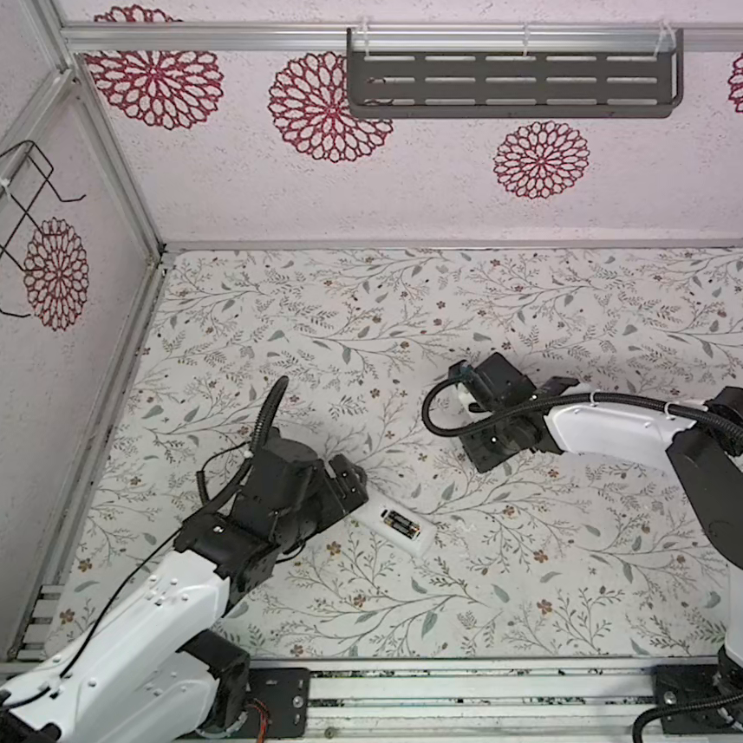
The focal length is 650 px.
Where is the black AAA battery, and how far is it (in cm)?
(400, 523), 87.7 cm
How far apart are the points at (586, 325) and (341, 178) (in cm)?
50.9
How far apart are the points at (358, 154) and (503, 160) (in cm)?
25.7
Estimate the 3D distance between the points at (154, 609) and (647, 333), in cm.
86.0
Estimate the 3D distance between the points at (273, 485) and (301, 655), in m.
0.287
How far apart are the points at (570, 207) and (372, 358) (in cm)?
48.1
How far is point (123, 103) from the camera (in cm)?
104.3
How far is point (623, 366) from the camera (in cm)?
106.4
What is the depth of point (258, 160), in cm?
113.2
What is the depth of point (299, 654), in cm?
79.1
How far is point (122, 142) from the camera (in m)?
1.095
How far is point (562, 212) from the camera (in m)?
1.243
